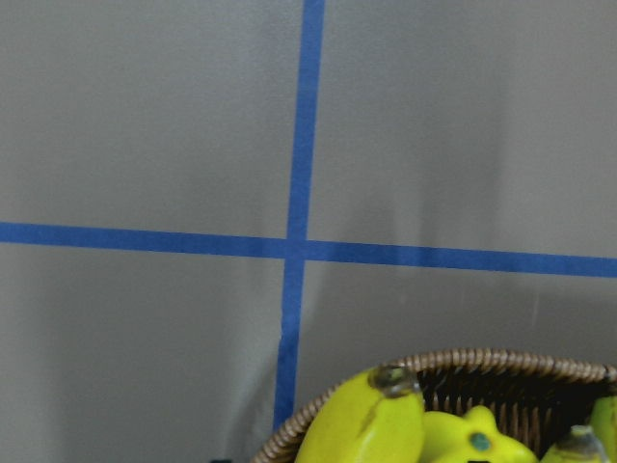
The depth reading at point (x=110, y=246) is 22.3 centimetres.
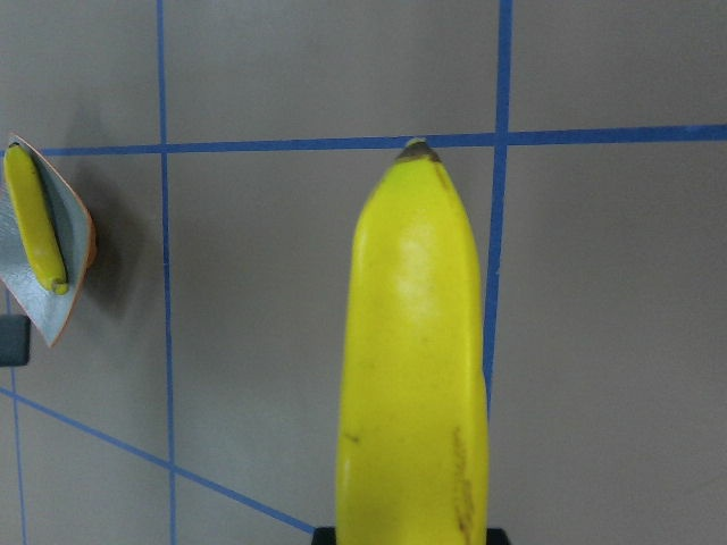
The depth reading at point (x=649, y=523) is 37.7 centimetres.
